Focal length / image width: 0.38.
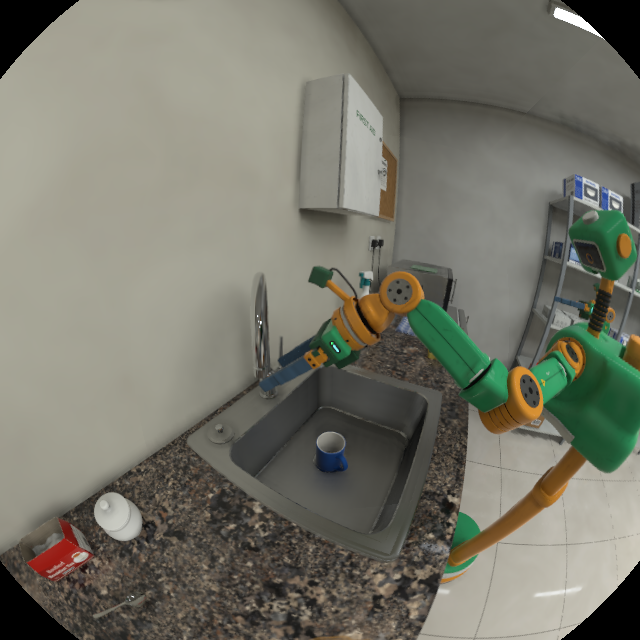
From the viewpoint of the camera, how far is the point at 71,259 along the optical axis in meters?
0.21

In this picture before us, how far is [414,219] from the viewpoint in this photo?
1726 millimetres

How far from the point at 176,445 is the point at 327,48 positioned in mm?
1397

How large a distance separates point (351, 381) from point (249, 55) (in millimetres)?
1012

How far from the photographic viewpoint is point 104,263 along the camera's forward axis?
0.881 feet

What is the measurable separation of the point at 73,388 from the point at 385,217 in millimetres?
1660

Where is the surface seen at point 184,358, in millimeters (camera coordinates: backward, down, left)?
(-459, 83, 292)

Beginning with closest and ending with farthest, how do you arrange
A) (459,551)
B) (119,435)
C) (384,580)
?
(384,580), (119,435), (459,551)

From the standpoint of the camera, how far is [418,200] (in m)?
1.65

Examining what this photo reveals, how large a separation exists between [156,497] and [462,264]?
2126 millimetres

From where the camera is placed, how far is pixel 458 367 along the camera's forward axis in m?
0.23

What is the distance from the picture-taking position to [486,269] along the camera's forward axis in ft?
5.10

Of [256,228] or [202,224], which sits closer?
[202,224]

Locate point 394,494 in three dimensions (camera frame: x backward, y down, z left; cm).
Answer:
(-44.2, 40.7, -17.4)

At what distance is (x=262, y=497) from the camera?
0.36 metres

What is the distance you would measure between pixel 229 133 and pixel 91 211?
1.089ft

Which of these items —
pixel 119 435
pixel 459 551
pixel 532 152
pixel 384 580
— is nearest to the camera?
pixel 384 580

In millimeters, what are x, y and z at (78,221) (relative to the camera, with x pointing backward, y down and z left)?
(-207, -147, 359)

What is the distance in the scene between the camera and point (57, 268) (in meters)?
0.20

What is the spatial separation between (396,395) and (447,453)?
10.78 inches

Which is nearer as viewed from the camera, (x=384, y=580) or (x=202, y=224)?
(x=384, y=580)

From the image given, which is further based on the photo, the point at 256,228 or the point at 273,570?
the point at 256,228

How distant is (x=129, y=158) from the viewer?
0.24m
